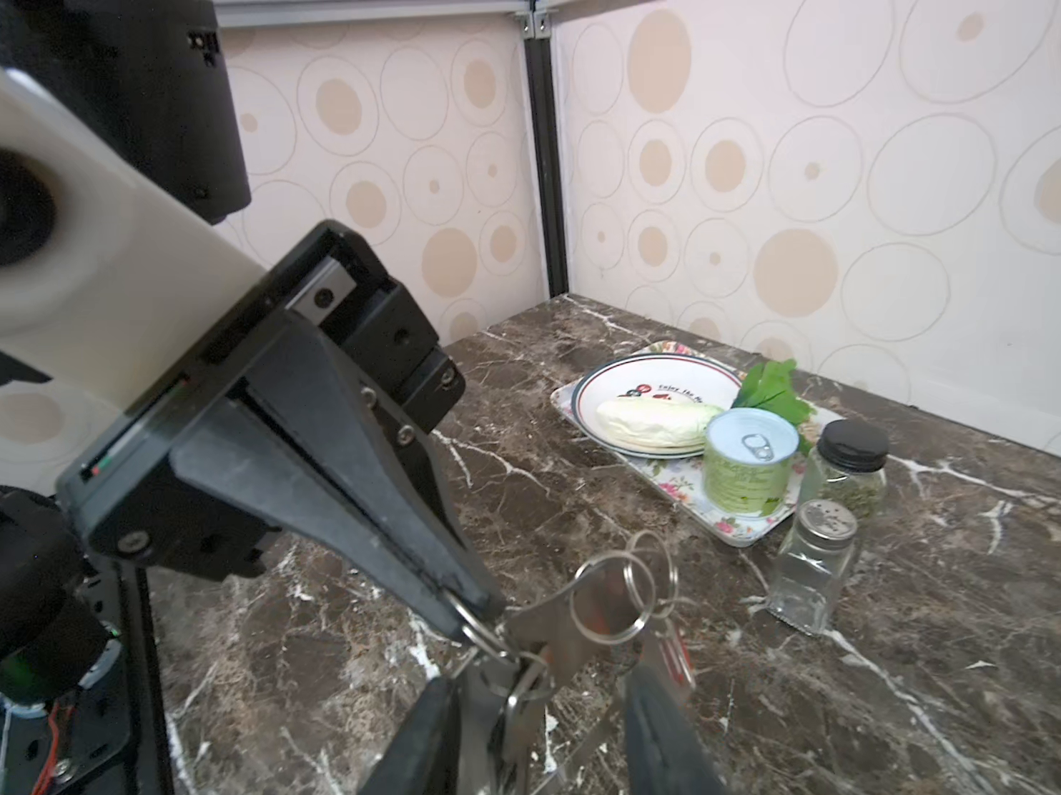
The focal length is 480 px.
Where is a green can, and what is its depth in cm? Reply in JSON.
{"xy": [753, 438], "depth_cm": 41.8}
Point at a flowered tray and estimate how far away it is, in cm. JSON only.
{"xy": [677, 474], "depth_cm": 48.0}
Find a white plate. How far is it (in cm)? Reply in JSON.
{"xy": [653, 376], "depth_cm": 61.0}
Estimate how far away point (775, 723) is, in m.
0.301
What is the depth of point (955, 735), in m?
0.285
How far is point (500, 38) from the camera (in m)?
0.732
